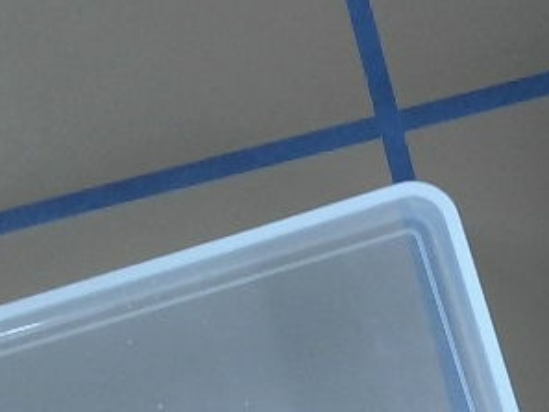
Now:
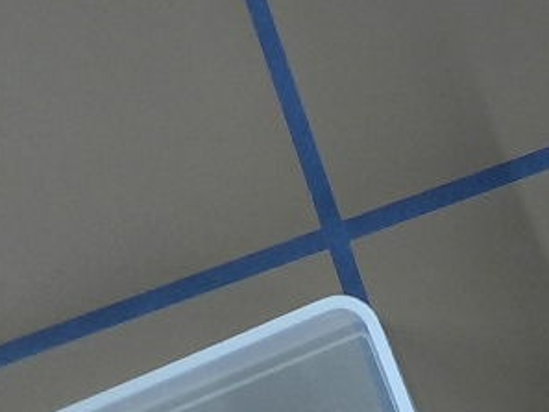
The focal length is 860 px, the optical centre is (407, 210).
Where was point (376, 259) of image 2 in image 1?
[432, 154]
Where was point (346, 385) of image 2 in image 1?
[390, 282]
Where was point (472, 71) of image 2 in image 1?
out of view
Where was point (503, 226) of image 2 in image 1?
out of view
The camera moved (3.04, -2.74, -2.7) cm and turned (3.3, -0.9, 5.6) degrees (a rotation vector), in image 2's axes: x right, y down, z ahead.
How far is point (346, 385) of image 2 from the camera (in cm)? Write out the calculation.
Match in image 1: (390, 282)
Lens distortion: small
Without the rotation = (390, 282) rotated by (-3.3, 0.9, -5.6) degrees = (413, 333)
Disparity in x = 413 - 346 = 67 px
Pixels from centre = 413 - 407 = 6 px
Depth = (focal length * move right - pixels from centre * move ahead) / disparity = (860 * 3.04 - 6 * (-2.7)) / 67 = (2614.4 - (-16.2)) / 67 = 2630.6 / 67 = 39.3 cm
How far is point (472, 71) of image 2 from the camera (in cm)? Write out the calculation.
Match in image 1: out of view, so can't triangulate
Depth by eye ~ 40.5 cm
